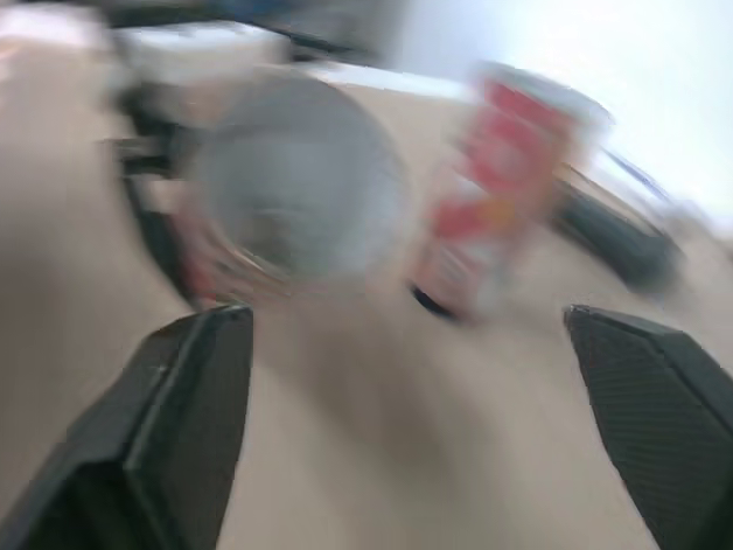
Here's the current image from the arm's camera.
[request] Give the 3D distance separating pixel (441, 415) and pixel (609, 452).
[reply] 158 mm
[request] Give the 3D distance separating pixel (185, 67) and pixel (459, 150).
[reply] 145 mm
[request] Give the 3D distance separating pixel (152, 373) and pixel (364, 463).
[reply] 161 mm
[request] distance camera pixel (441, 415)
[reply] 239 mm
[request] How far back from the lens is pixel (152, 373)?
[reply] 65 mm
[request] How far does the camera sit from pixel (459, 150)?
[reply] 253 mm
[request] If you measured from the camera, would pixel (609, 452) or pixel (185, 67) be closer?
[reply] pixel (609, 452)
